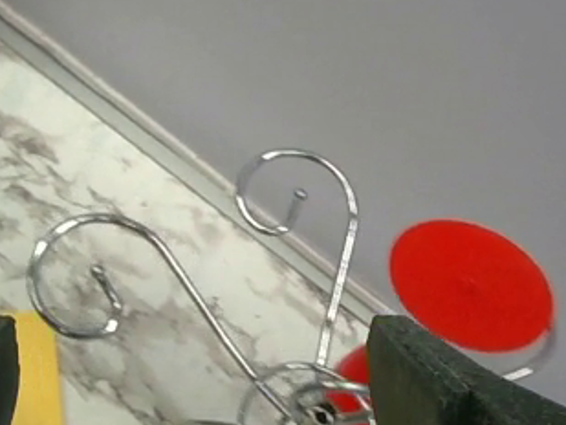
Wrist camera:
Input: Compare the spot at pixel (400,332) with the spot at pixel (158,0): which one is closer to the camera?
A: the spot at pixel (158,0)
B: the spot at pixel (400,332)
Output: B
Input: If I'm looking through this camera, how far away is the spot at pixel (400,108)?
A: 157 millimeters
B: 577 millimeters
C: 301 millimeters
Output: B
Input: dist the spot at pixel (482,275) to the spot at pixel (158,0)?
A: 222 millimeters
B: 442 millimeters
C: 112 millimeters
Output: B
